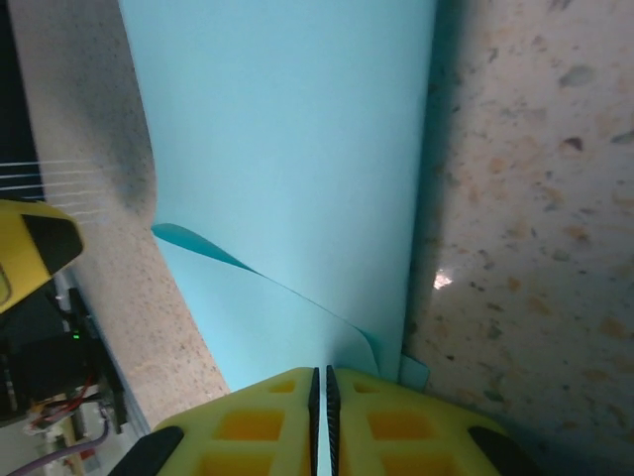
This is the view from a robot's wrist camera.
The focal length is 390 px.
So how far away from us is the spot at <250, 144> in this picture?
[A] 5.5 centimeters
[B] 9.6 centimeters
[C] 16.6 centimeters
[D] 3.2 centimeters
[B] 9.6 centimeters
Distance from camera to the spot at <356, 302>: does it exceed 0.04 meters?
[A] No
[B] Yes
[B] Yes
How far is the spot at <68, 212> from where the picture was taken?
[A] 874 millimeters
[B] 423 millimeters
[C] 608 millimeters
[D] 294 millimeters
[B] 423 millimeters
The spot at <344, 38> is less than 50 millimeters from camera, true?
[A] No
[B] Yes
[A] No
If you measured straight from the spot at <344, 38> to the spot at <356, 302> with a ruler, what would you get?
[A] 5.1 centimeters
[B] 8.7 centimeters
[A] 5.1 centimeters
